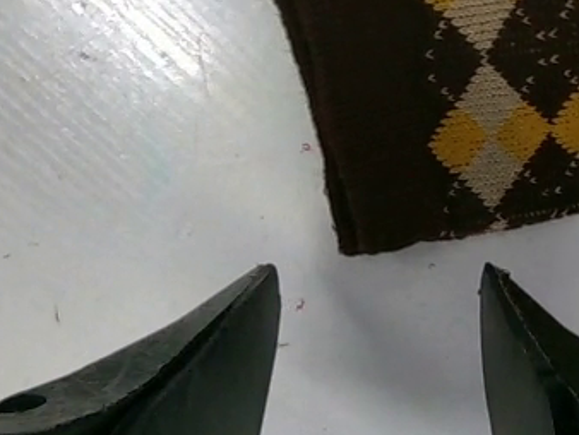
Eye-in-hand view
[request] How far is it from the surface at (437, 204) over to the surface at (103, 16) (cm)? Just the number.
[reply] 8.9
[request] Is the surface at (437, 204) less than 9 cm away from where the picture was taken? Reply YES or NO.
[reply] NO
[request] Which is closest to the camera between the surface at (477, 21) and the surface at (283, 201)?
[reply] surface at (477, 21)
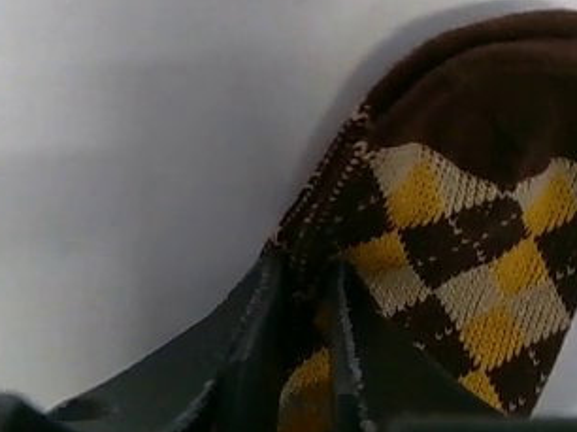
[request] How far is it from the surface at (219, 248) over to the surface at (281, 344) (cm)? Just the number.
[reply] 2.2
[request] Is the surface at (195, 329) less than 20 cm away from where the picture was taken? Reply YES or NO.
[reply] YES
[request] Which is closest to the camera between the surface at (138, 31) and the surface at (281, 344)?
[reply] surface at (138, 31)
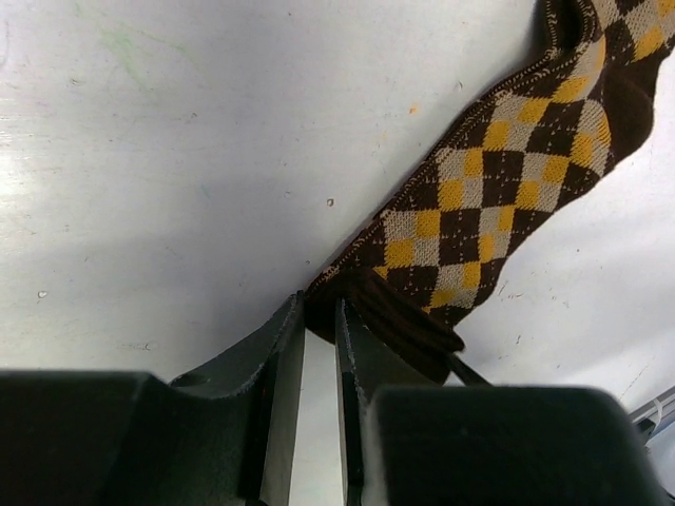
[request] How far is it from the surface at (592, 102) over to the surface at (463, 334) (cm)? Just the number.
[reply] 12.4
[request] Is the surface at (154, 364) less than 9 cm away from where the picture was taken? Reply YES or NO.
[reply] NO
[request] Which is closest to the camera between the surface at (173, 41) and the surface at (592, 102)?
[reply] surface at (173, 41)
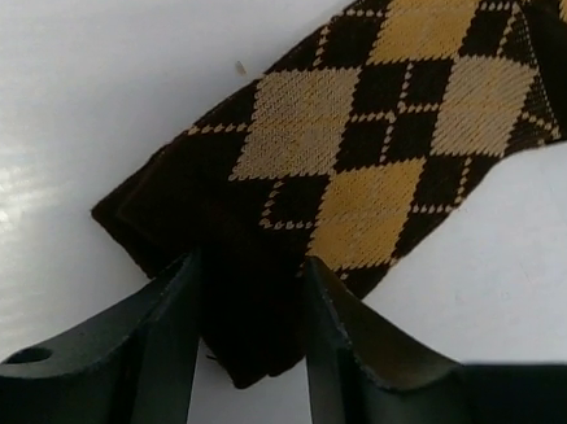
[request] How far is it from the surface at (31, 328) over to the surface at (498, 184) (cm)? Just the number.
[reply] 16.2
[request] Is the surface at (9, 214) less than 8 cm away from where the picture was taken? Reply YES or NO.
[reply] NO
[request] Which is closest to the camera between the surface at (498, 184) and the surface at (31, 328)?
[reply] surface at (31, 328)
